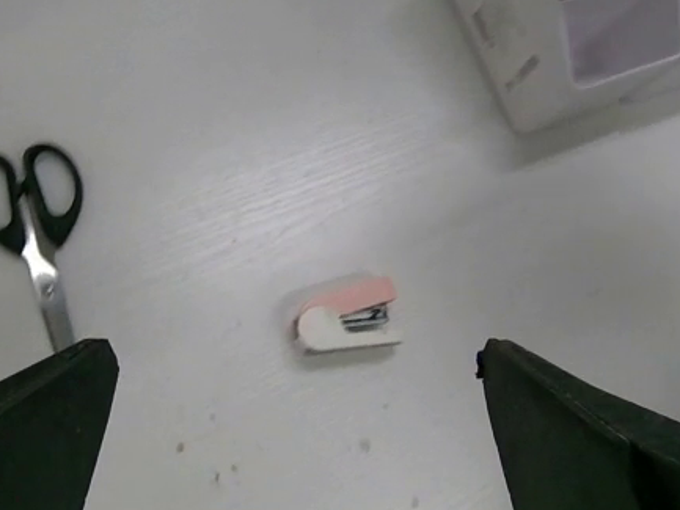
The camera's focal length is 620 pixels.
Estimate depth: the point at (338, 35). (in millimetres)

428 mm.

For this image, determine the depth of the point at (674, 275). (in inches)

17.6 in.

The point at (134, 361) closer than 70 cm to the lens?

Yes.

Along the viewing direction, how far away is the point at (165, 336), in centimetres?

35.3 cm.

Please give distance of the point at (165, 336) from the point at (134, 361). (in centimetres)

2.3 cm.

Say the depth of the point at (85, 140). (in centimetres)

37.0 cm.

